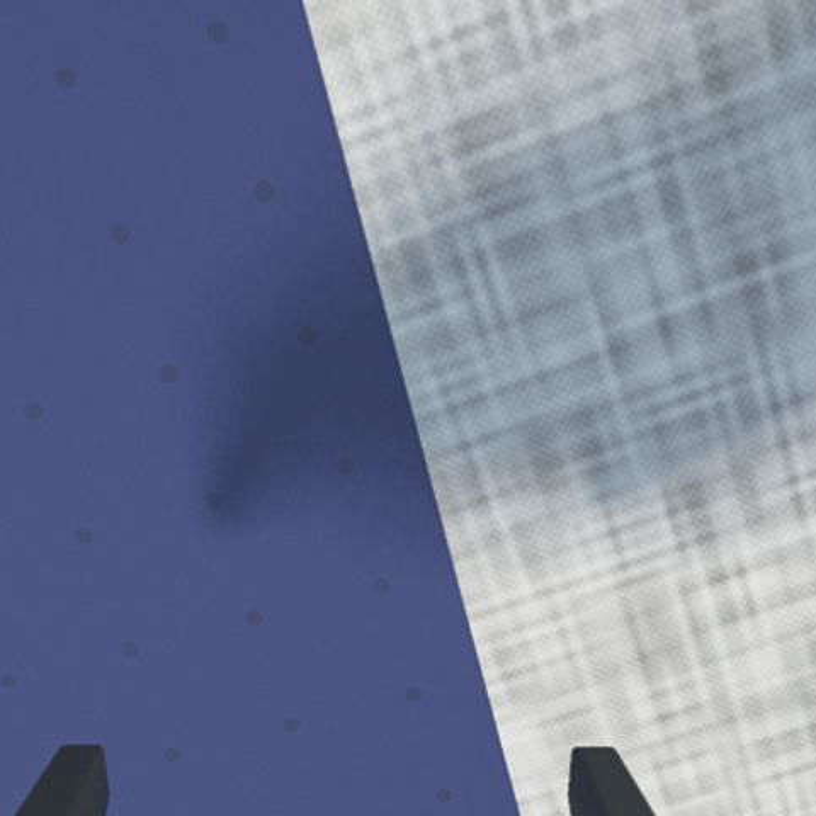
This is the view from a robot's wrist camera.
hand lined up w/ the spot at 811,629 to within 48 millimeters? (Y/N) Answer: N.
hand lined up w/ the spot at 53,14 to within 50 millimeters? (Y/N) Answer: N.
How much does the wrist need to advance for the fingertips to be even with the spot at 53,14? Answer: 62 millimeters.
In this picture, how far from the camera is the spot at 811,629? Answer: 183 millimeters.
